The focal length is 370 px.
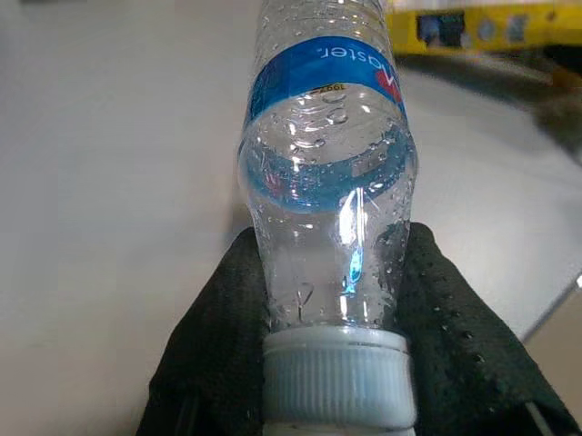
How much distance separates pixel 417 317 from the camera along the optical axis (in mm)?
67

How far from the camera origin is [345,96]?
0.089 metres

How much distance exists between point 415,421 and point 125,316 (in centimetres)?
10.4

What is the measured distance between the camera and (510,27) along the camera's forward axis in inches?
9.17

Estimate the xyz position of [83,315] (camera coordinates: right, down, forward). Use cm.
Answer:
(-7.2, 3.3, 13.0)

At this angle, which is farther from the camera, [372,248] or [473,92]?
[473,92]

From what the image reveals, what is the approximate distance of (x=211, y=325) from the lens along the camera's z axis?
64 mm

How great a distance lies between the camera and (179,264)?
149 mm

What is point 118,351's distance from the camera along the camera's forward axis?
0.120 m

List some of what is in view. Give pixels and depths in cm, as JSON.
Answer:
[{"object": "bottle", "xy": [327, 182], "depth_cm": 8.1}]

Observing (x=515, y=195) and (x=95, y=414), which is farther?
(x=515, y=195)

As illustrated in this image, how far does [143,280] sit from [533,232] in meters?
0.172

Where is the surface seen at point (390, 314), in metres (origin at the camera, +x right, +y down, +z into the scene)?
(0.020, 0.018, 0.072)

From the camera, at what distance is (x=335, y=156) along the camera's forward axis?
85mm

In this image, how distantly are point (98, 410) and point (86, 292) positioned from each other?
46mm

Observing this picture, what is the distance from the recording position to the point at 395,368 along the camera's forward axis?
0.062 metres

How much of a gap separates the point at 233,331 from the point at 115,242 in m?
0.114

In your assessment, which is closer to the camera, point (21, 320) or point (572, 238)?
point (21, 320)
